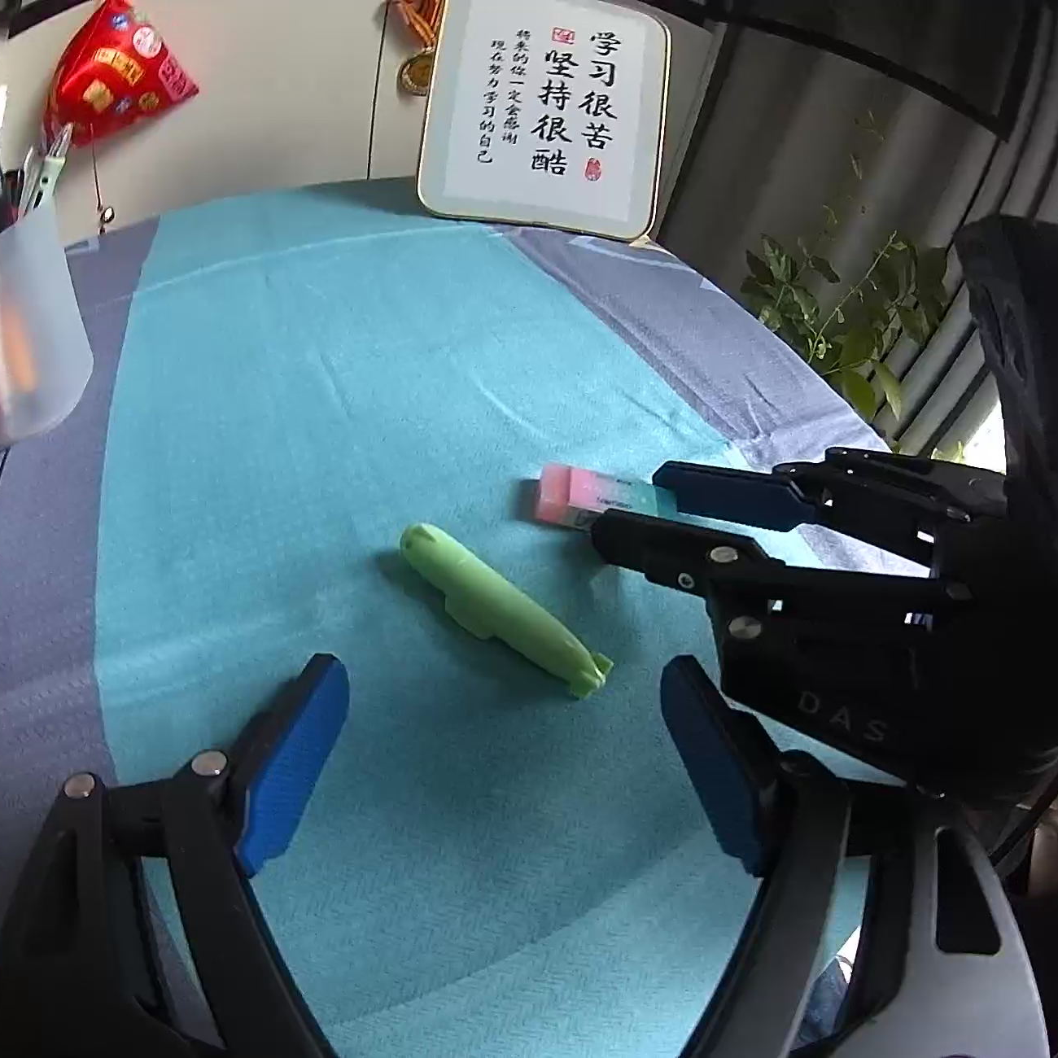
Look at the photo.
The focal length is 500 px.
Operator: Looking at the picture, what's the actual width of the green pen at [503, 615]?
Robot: 17 mm.
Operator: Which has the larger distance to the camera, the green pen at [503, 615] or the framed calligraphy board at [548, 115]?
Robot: The framed calligraphy board.
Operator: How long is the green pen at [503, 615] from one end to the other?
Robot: 67 mm.
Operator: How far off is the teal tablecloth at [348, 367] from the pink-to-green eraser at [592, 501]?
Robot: 117 mm.
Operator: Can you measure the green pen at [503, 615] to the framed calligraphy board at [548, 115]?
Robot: 380 mm.
